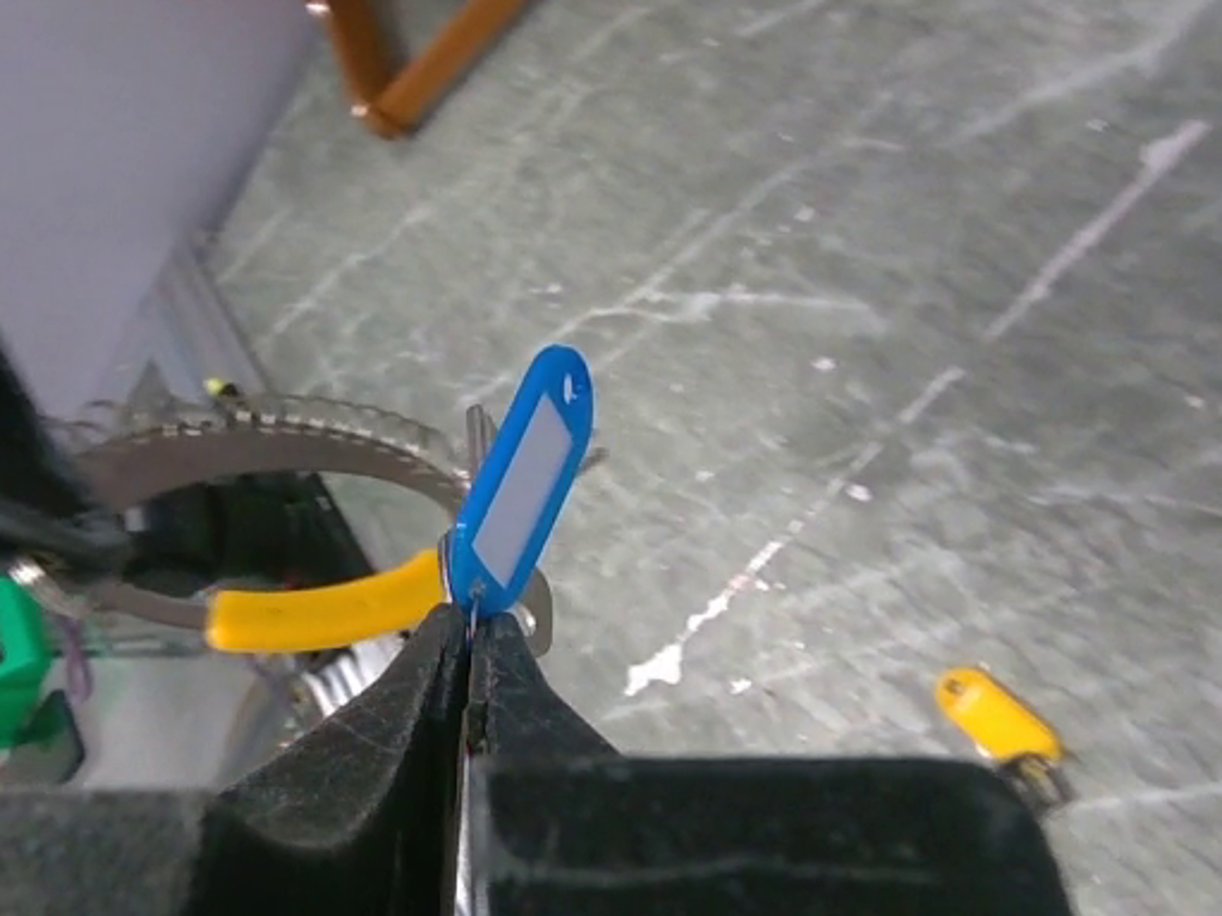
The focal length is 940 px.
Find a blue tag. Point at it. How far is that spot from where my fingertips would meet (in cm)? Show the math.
Where the fingertips would meet: at (493, 614), depth ≈ 14.9 cm
Blue tag: at (508, 515), depth ≈ 14.3 cm
Forward = object depth - fingertip depth = 14.3 - 14.9 = -0.6 cm
Right of the fingertips ≈ 0.2 cm
Down from the fingertips ≈ -1.6 cm
Straight-line distance = sqrt(forward^2 + right^2 + down^2) = sqrt((-0.6)^2 + 0.2^2 + (-1.6)^2) = 1.7 cm
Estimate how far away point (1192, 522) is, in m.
0.324
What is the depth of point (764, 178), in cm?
43.9
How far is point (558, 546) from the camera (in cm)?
50.6
